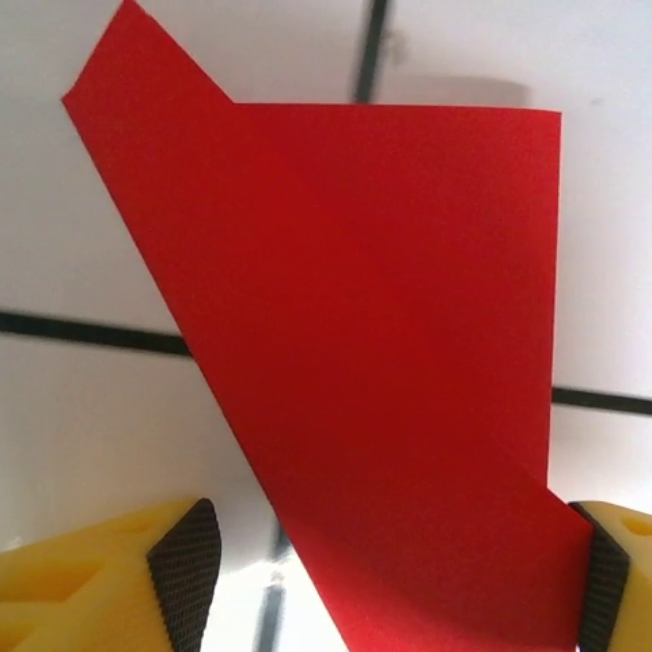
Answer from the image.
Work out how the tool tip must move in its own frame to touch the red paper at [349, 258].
Left by 0.3 inches / up by 1.7 inches / forward by 0.7 inches.
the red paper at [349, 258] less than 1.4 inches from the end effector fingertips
No.
